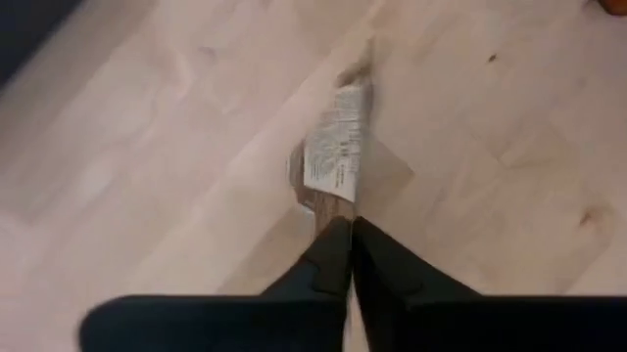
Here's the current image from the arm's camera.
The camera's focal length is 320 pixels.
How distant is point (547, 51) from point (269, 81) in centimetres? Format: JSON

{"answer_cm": 18.8}

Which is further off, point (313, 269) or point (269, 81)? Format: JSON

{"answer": "point (269, 81)"}

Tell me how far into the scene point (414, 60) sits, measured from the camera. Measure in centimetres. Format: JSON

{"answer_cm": 20.5}

